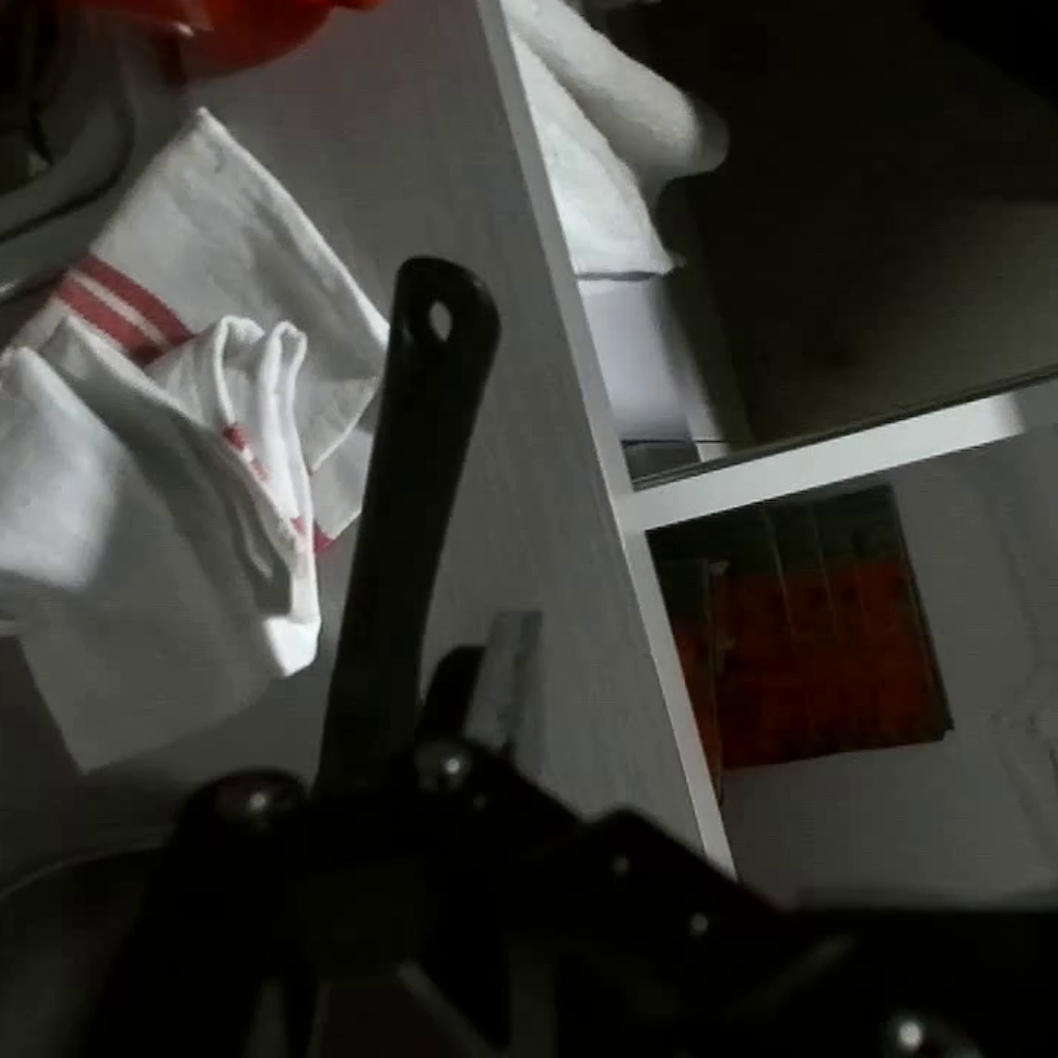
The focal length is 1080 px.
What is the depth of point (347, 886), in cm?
10.9
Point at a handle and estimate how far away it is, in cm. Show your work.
Pixel: (445, 325)
Edge pixels: (358, 522), (444, 535)
Apparent size = sqrt((444 - 358)^2 + (535 - 522)^2) = 87 px
True size ≈ 2.4 cm
Distance = focal length * true size / apparent size = 1080 * 2.4 / 87 = 29.8 cm
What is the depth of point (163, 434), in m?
0.363
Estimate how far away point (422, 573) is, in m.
0.301
